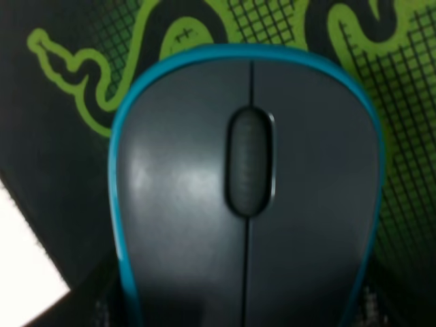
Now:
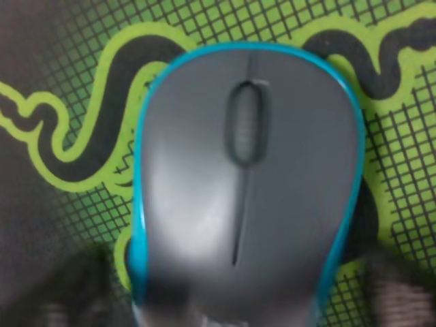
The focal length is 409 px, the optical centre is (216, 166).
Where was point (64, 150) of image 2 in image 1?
[106, 100]
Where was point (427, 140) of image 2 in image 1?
[421, 77]
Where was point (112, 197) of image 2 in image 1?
hidden
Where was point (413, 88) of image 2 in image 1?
[408, 31]
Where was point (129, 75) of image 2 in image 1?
[162, 30]
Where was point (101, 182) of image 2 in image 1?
hidden
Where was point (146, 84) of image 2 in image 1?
[176, 38]
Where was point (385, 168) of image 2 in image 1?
[386, 104]
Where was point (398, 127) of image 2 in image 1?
[396, 66]
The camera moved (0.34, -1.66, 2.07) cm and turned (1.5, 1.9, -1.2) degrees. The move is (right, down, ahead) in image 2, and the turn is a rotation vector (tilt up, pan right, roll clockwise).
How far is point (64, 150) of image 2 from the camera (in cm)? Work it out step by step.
Match in image 1: (106, 100)
Lens distortion: small
Without the rotation = (106, 100) rotated by (-1.5, -1.9, 1.2) degrees = (93, 108)
Shift in y = 108 − 150 = -42 px
Pixels from centre = 108 − 166 = -58 px
Depth = (focal length × move down − pixels from centre × move ahead) / shift = (409 × (-1.66) − (-58) × 2.07) / (-42) = (-678.94 − (-120.06)) / (-42) = -558.88 / (-42) = 13.3 cm
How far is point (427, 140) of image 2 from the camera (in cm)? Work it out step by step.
Match in image 1: (421, 77)
Lens distortion: small
Without the rotation = (421, 77) rotated by (-1.5, -1.9, 1.2) degrees = (405, 94)
Shift in y = 94 − 140 = -46 px
Pixels from centre = 94 − 166 = -72 px
Depth = (focal length × move down − pixels from centre × move ahead) / shift = (409 × (-1.66) − (-72) × 2.07) / (-46) = (-678.94 − (-149.04)) / (-46) = -529.9 / (-46) = 11.5 cm
